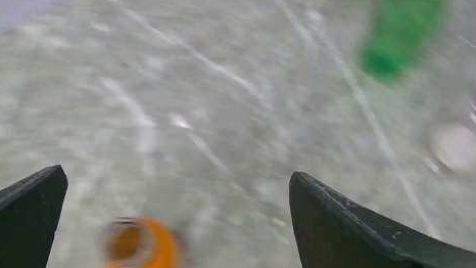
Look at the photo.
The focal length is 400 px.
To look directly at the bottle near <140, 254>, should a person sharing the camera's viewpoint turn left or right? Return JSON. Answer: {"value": "left"}
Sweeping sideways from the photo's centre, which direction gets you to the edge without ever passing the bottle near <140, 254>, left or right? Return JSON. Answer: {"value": "right"}
